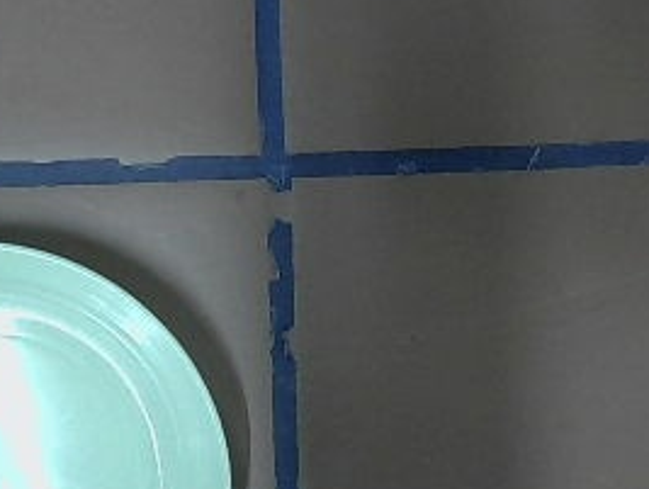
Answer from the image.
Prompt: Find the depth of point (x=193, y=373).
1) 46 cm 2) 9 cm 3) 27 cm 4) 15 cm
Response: 1)

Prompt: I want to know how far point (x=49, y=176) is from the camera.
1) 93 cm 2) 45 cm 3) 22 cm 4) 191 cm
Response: 2)

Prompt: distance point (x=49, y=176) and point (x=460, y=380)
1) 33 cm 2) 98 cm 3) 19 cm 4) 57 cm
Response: 3)

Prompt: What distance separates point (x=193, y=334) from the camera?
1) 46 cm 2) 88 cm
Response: 1)

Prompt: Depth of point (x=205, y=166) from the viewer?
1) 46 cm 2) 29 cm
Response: 1)

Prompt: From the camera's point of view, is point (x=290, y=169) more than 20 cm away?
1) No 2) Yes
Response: 2)

